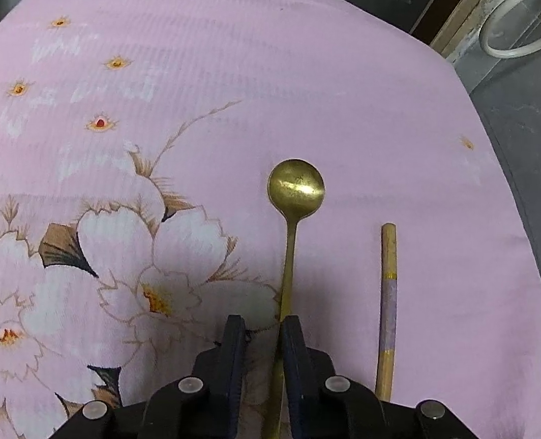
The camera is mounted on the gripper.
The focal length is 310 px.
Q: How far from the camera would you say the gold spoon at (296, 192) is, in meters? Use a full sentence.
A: The camera sees the gold spoon at (296, 192) at a depth of 0.147 metres.
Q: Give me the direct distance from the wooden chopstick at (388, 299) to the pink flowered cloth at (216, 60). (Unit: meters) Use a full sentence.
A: Measured in 3D, the distance from the wooden chopstick at (388, 299) to the pink flowered cloth at (216, 60) is 0.169 metres.
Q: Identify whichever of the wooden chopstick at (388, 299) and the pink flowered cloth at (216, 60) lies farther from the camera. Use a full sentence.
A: Seen from the camera, of the wooden chopstick at (388, 299) and the pink flowered cloth at (216, 60) the further one is the pink flowered cloth.
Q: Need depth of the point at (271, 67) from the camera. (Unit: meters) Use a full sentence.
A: Along the camera's viewing axis, the point at (271, 67) is 0.186 metres out.
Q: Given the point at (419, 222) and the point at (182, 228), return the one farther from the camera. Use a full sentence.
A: For the point at (419, 222) versus the point at (182, 228), the deeper object is the point at (419, 222).
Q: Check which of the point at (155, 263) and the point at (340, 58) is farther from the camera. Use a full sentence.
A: Comparing the point at (155, 263) with the point at (340, 58), the object at greater depth is the point at (340, 58).
